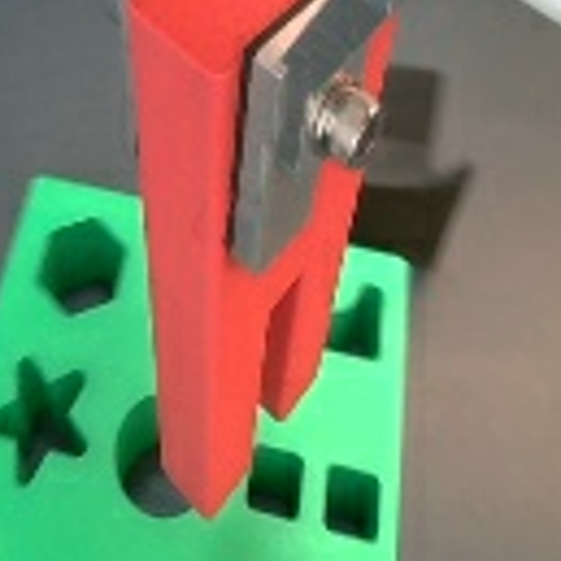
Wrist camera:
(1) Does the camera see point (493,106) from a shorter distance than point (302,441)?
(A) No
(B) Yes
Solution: A
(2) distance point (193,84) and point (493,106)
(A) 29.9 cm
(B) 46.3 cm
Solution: B
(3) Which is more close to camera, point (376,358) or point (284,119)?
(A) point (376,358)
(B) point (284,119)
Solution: B
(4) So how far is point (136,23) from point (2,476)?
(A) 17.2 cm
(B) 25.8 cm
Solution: B
